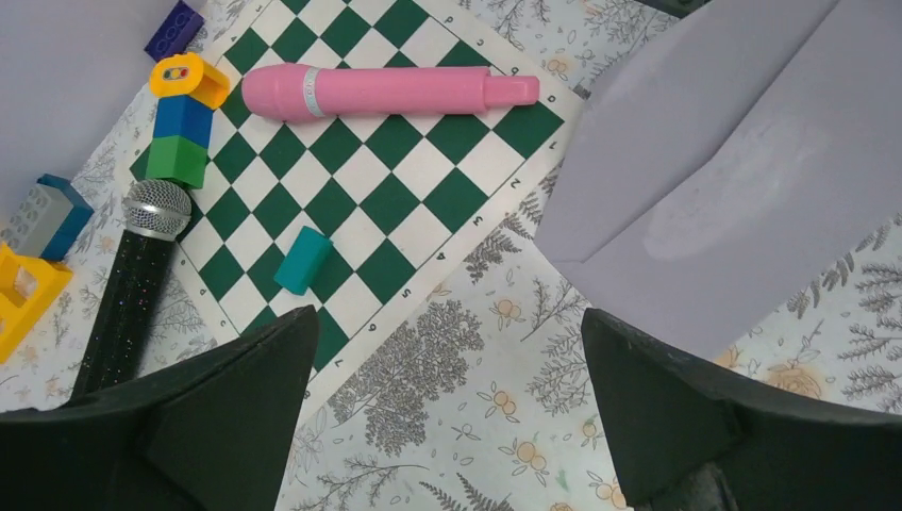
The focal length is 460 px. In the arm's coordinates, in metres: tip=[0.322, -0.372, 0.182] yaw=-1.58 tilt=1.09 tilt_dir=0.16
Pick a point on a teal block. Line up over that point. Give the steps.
Teal block: pixel (311, 247)
Spot straight below the gripper: (524, 335)
Offset right in the picture ≈ -0.161 m
Offset up in the picture ≈ 0.067 m
Picture right, in the arm's axes = (cos(yaw), sin(yaw)) = (cos(-1.58), sin(-1.58)) = (-0.009, -1.000)
Picture up, in the arm's axes = (-sin(yaw), cos(yaw)) = (1.000, -0.009)
Move = offset right · picture right + offset up · picture up = -0.161 · (-0.009, -1.000) + 0.067 · (1.000, -0.009) = (0.068, 0.160) m
New position = tip + move = (0.322, -0.372) + (0.068, 0.160) = (0.390, -0.212) m
Distance to move = √(0.068² + 0.160²) = 0.174 m
Lined up to begin with (within 0.02 m)? 0.174 ≥ 0.02, so no
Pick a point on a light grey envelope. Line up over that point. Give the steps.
Light grey envelope: pixel (794, 191)
Spot straight below the gripper: (524, 335)
Offset right in the picture ≈ 0.152 m
Offset up in the picture ≈ 0.073 m
Picture right, in the arm's axes = (cos(yaw), sin(yaw)) = (cos(-1.58), sin(-1.58)) = (-0.009, -1.000)
Picture up, in the arm's axes = (-sin(yaw), cos(yaw)) = (1.000, -0.009)
Move = offset right · picture right + offset up · picture up = 0.152 · (-0.009, -1.000) + 0.073 · (1.000, -0.009) = (0.072, -0.153) m
New position = tip + move = (0.322, -0.372) + (0.072, -0.153) = (0.394, -0.525) m
Distance to move = √(0.072² + (-0.153)²) = 0.169 m
Lined up to begin with (within 0.02 m)? 0.169 ≥ 0.02, so no
